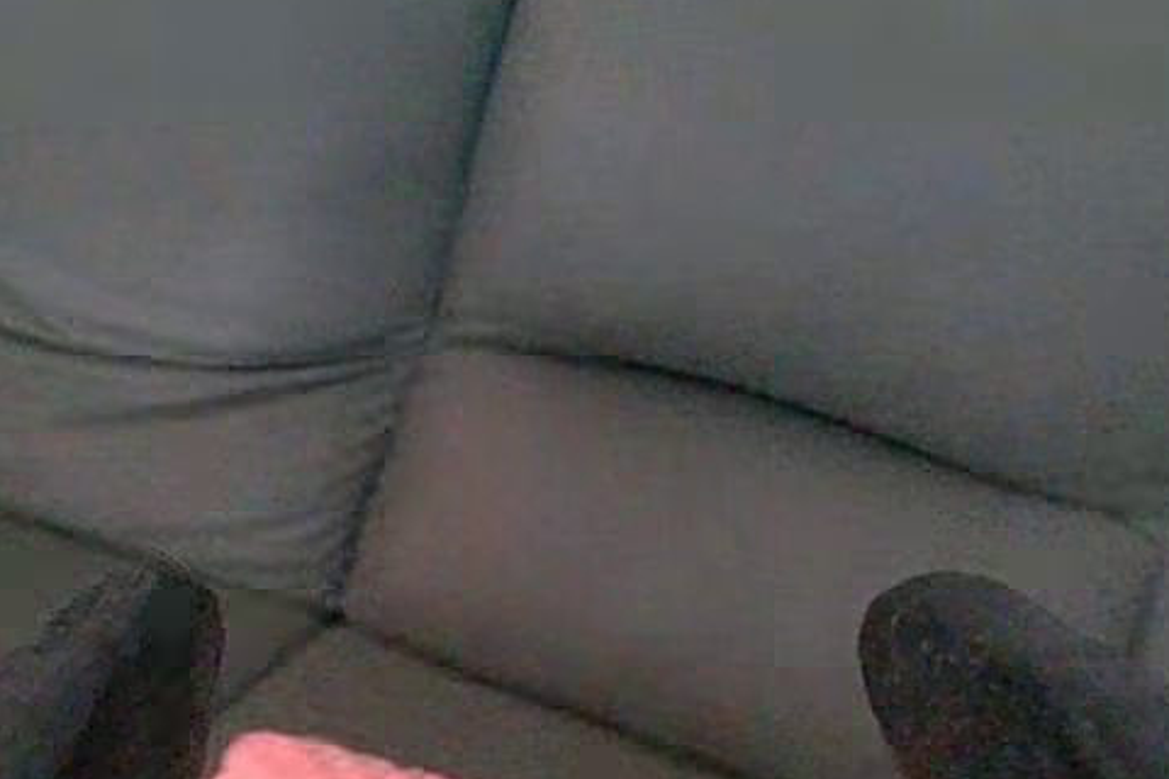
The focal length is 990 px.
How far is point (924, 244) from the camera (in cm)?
59.2
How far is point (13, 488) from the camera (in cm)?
76.8
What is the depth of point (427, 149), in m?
0.701
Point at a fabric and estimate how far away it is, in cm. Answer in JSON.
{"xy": [649, 551], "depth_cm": 65.9}
